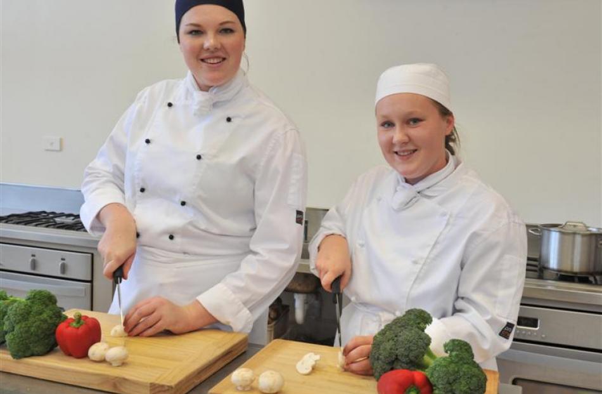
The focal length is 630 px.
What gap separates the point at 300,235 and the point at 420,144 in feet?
1.11

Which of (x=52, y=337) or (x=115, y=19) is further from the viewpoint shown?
(x=115, y=19)

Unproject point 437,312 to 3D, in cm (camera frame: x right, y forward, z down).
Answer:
(27, 125, 23)

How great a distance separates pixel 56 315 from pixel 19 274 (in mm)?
1581

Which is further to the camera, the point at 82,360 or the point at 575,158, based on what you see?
the point at 575,158

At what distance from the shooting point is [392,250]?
1.32 metres

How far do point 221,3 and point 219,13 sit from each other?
0.08 ft

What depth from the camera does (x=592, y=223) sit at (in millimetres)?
2355

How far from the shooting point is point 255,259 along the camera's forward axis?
4.46 ft

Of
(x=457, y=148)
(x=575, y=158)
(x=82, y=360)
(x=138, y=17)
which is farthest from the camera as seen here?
(x=138, y=17)

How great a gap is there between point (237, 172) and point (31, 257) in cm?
151

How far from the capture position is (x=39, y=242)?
2.52 m

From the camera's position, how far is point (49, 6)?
311 cm

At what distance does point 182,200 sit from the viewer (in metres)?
1.41

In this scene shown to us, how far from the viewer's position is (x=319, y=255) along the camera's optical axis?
1338 millimetres

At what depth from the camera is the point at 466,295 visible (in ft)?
3.98

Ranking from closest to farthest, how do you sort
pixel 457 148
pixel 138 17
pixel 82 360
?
pixel 82 360, pixel 457 148, pixel 138 17

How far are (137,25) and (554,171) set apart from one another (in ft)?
6.44

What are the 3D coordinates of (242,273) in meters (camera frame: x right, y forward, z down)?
(-0.13, 1.35, 0.16)

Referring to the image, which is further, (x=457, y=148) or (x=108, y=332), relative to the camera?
(x=457, y=148)

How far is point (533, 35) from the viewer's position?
2369 millimetres

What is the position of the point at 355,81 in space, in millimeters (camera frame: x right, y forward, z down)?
(229, 2621, -482)

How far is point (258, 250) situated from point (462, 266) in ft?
1.41
